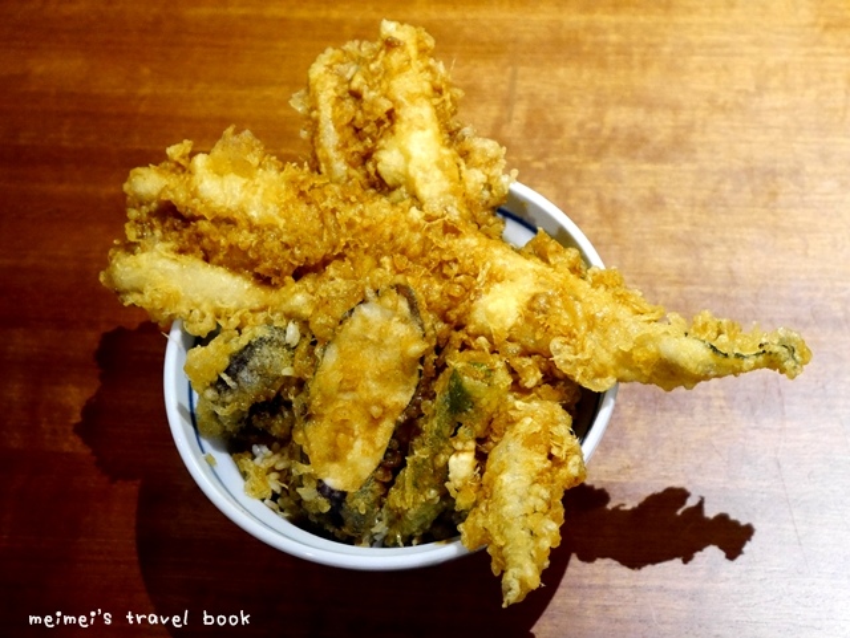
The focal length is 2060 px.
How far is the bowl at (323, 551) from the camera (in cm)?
72.4
